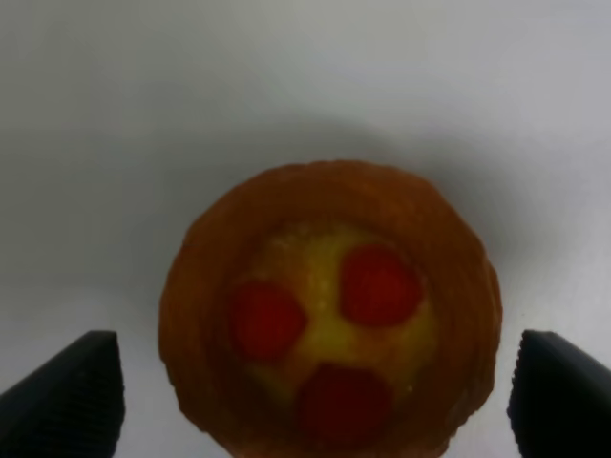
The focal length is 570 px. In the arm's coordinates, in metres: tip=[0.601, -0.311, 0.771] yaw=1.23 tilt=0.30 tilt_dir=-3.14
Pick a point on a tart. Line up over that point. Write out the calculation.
Tart: pixel (328, 310)
Going straight down, the gripper lands at: (325, 379)
Error right in the image: about 0.001 m
Error up in the image: about 0.015 m
Image right, in the arm's axes = (cos(yaw), sin(yaw)) = (cos(1.23), sin(1.23)) = (0.334, 0.942)
Image up, in the arm's axes = (-sin(yaw), cos(yaw)) = (-0.942, 0.334)
Move = error right * image right + error up * image up = 0.001 * (0.334, 0.942) + 0.015 * (-0.942, 0.334) = (-0.014, 0.006) m
New position = tip + move = (0.601, -0.311) + (-0.014, 0.006) = (0.587, -0.305) m
Distance to move = sqrt((-0.014)^2 + 0.006^2) = 0.015 m
Lined up before moving (within 0.02 m)? 0.015 < 0.02, so yes
